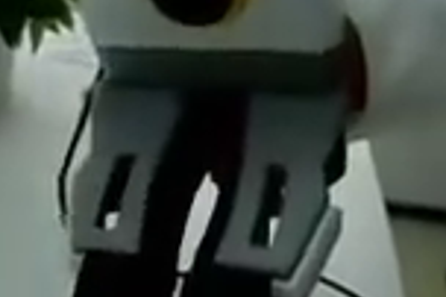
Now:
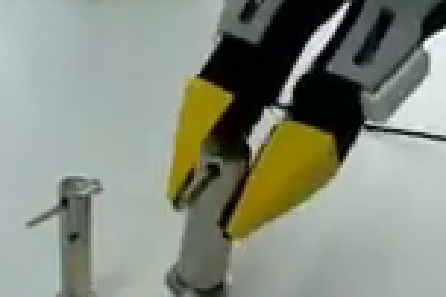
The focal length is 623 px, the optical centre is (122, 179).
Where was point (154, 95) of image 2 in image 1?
out of view
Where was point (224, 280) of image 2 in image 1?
out of view
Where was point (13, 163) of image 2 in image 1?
out of view
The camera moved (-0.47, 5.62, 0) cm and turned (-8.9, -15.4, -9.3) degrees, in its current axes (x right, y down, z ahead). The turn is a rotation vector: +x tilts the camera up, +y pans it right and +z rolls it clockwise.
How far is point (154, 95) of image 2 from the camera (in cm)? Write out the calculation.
Same point in image 1: out of view, so can't triangulate
Depth by eye ~ 47.6 cm
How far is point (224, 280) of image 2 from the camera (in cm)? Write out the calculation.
Same point in image 1: out of view, so can't triangulate
Depth by eye ~ 28.0 cm
